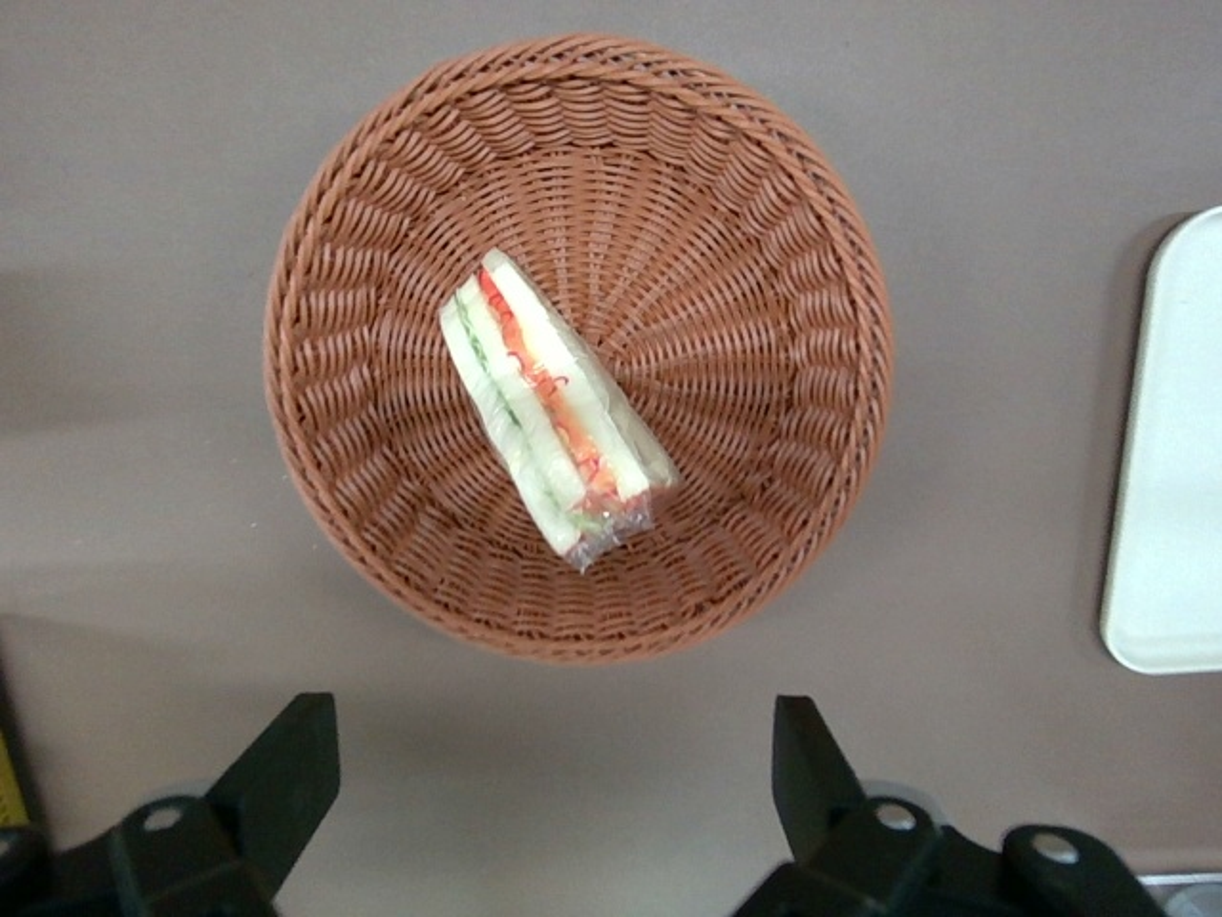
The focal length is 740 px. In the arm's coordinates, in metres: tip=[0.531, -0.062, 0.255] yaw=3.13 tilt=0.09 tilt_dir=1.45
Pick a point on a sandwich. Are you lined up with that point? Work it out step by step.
Sandwich: at (554, 430)
Where the gripper would land: (585, 523)
Gap right in the image ~ -0.012 m
Gap up in the image ~ 0.032 m
Image right, in the arm's axes = (cos(yaw), sin(yaw)) = (cos(3.13), sin(3.13)) = (-1.000, 0.012)
Image up, in the arm's axes = (-sin(yaw), cos(yaw)) = (-0.012, -1.000)
Move = gap right * image right + gap up * image up = -0.012 * (-1.000, 0.012) + 0.032 * (-0.012, -1.000) = (0.012, -0.032) m
Target = tip + move = (0.531, -0.062) + (0.012, -0.032) = (0.543, -0.094) m
Distance to move = sqrt(0.012**2 + (-0.032)**2) = 0.034 m
Lined up (within 0.02 m)? 0.034 >= 0.02, so no
